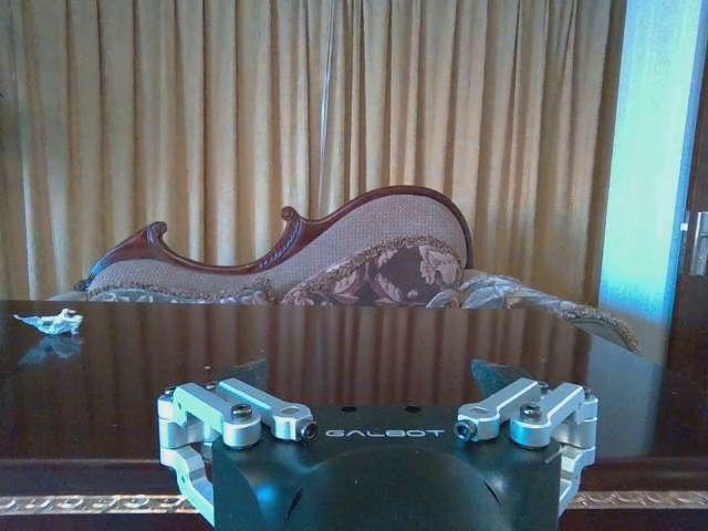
Tell me the distance from the viewpoint to the white crumpled paper scrap at 50,321. Give it in m. Return JSON.
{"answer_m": 0.52}
How far away does pixel 93,204 sit from the point where this was shot, in m? Return JSON.
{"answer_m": 2.29}
Depth reading at pixel 572,201, in m? Return JSON.
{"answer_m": 2.48}
Please determine how far apart pixel 157,252 and the white crumpled paper scrap at 50,321 are. Give it in m. Return JSON.
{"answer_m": 1.39}
How far from the camera would you say pixel 549,144 is, in m? Return JSON.
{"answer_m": 2.44}
